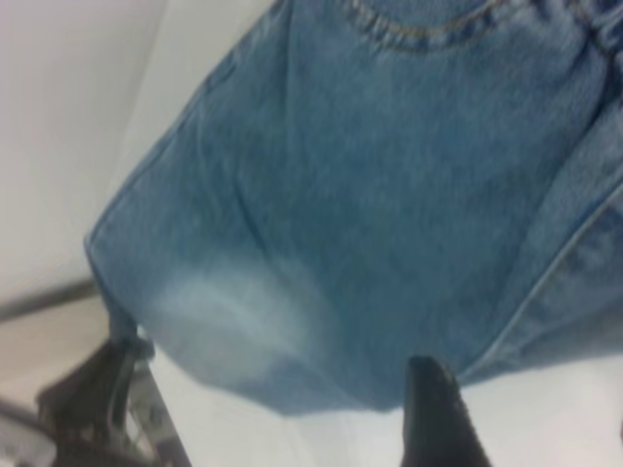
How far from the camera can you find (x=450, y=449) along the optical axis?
0.293 ft

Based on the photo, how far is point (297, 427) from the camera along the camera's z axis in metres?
0.535

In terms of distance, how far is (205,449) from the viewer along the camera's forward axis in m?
0.767

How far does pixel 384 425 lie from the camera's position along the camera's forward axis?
424 millimetres

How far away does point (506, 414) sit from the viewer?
0.327 meters

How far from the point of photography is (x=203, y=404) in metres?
0.718

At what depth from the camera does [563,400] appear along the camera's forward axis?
29.4 cm

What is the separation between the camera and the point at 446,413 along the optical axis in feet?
0.329

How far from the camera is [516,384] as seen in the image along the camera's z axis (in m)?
0.315
